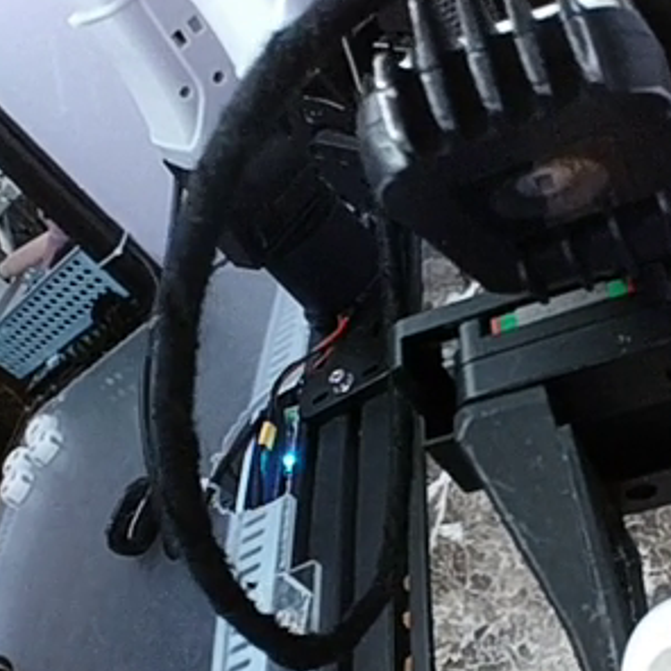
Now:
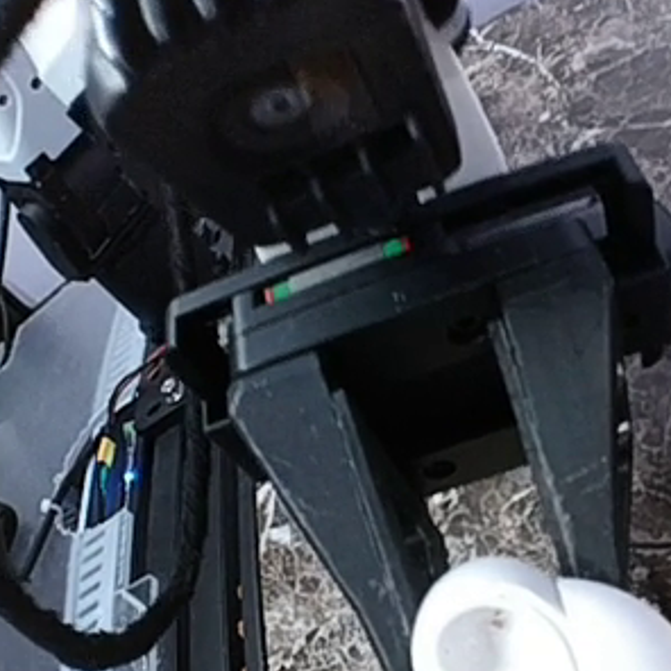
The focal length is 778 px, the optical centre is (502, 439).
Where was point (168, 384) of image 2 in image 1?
[337, 374]
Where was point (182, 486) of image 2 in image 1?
[349, 475]
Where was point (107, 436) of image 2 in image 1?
[269, 420]
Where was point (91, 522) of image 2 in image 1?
[251, 504]
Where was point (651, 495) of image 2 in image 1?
out of view
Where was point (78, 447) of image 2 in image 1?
[237, 429]
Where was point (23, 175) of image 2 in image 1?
[202, 165]
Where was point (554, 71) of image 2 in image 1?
out of view
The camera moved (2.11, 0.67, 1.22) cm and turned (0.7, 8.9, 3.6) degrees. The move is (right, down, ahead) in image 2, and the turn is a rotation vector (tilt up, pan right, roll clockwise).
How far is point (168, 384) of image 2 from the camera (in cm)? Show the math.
Same point in image 1: (337, 374)
Lens distortion: too large to triangulate
Depth ≈ 38.2 cm
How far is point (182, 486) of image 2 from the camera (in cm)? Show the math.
Same point in image 1: (349, 475)
Lens distortion: too large to triangulate
Depth ≈ 35.2 cm
